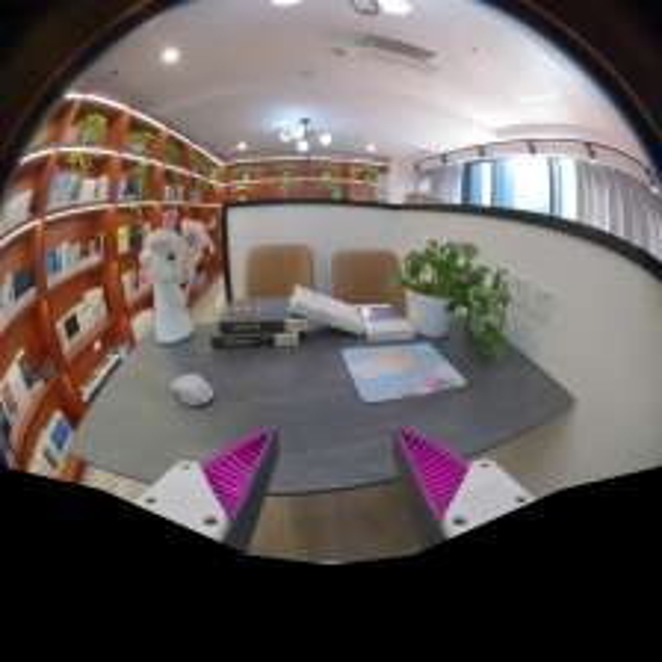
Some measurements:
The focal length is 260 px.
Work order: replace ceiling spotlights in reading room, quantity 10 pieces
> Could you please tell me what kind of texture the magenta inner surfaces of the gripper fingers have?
Ridged, with parallel ribs
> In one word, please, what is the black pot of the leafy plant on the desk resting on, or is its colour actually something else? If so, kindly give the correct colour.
White
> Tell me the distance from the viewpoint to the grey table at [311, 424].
42.0 cm.
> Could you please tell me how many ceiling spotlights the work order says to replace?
The work order says to replace 10 pieces.
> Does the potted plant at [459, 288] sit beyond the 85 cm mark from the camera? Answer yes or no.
No.
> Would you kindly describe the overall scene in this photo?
A gripper faces a desk holding books, a computer mouse, a mouse pad, a vase of flowers and a leafy plant. Two chairs stand behind the desk next to a low partition. Shelves filled with books and greenery line the room, and curtained windows are on the right.
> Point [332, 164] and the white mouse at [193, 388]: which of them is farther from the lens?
Point [332, 164].
